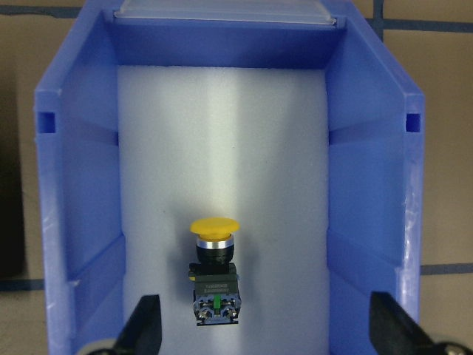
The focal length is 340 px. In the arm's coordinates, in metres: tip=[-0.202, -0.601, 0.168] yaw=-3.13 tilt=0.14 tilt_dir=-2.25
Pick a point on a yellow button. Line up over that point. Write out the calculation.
Yellow button: pixel (216, 228)
Spot straight below the gripper: (239, 249)
Gap right in the picture ≈ -0.020 m
Gap up in the picture ≈ 0.023 m
Picture right, in the arm's axes = (cos(yaw), sin(yaw)) = (cos(-3.13), sin(-3.13)) = (-1.000, -0.012)
Picture up, in the arm's axes = (-sin(yaw), cos(yaw)) = (0.012, -1.000)
Move = gap right · picture right + gap up · picture up = -0.020 · (-1.000, -0.012) + 0.023 · (0.012, -1.000) = (0.020, -0.023) m
New position = tip + move = (-0.202, -0.601) + (0.020, -0.023) = (-0.182, -0.624) m
Distance to move = √(0.020² + (-0.023)²) = 0.030 m
Already lined up (within 0.02 m)? 0.030 ≥ 0.02, so no
